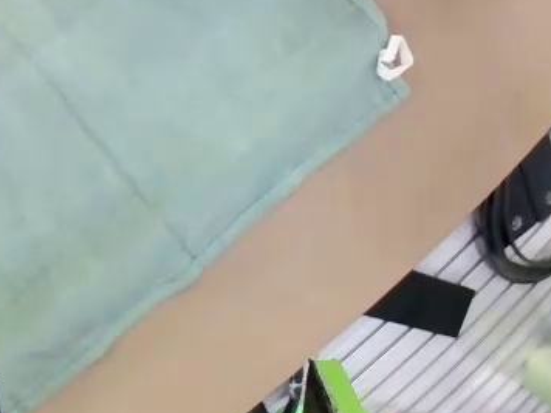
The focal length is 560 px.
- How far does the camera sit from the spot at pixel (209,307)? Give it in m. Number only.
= 0.379
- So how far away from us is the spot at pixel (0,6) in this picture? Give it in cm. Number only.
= 29.8
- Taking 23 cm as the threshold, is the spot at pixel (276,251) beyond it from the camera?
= yes
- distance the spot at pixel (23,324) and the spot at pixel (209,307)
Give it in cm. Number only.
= 12.6
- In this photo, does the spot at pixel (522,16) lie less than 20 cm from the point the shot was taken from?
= no
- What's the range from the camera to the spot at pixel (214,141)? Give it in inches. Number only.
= 13.8
